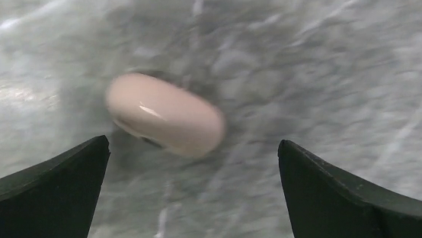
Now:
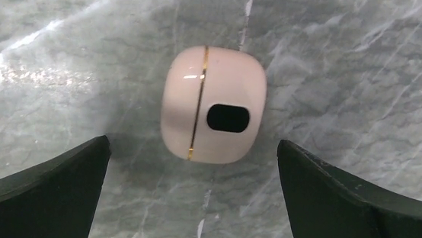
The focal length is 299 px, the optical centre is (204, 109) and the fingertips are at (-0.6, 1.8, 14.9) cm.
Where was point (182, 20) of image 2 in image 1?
[137, 20]
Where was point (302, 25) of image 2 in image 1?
[245, 23]
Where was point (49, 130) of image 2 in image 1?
[5, 129]
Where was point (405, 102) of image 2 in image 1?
[336, 90]
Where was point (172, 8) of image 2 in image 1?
[127, 7]
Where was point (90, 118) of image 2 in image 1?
[48, 115]
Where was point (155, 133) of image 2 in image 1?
[114, 127]
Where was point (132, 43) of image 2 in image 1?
[89, 40]
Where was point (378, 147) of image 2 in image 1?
[317, 130]
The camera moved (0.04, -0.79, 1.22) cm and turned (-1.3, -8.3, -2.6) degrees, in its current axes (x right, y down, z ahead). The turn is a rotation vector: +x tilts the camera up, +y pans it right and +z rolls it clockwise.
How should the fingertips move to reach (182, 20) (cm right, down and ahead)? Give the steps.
Match in image 1: (137, 20)
Lens distortion: small
Without the rotation = (137, 20) rotated by (1.3, 8.3, 2.6) degrees = (185, 13)
Disparity in y = 13 - 20 = -7 px, too small to triangulate
Estimated depth ≈ 13.5 cm
Right of the camera = (x - centre x) * depth / focal length = (182 - 204) * 13.5 / 299 = -1.0 cm
Down from the camera = (y - centre y) * depth / focal length = (20 - 109) * 13.5 / 299 = -4.0 cm
Offset = (right, down, depth) - fingertips = (-1.0, -4.0, 13.5) - (-0.6, 1.8, 14.9) = (-0.4, -5.8, -1.4) cm
Is that point where the fingertips would close? no
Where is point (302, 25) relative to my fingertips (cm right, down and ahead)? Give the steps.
Match in image 1: (245, 23)
Lens distortion: small
Without the rotation = (245, 23) rotated by (1.3, 8.3, 2.6) degrees = (295, 16)
Disparity in y = 16 - 25 = -9 px, too small to triangulate
Estimated depth ≈ 14.0 cm
Right of the camera = (x - centre x) * depth / focal length = (302 - 204) * 14.0 / 299 = 4.6 cm
Down from the camera = (y - centre y) * depth / focal length = (25 - 109) * 14.0 / 299 = -3.9 cm
Offset = (right, down, depth) - fingertips = (4.6, -3.9, 14.0) - (-0.6, 1.8, 14.9) = (5.2, -5.7, -0.9) cm
Is that point where the fingertips would close? no
